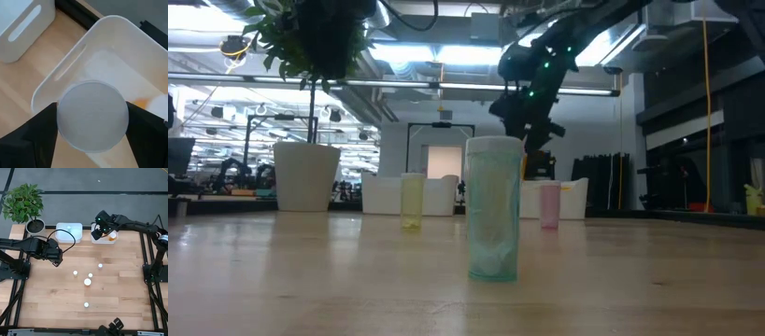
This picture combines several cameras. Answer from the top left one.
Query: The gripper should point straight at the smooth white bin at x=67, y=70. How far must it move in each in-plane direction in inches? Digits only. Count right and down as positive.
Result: -0.8, -0.2
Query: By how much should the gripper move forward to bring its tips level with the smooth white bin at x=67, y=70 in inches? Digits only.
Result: 3.6
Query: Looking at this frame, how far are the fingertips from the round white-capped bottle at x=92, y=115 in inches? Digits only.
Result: 0.6
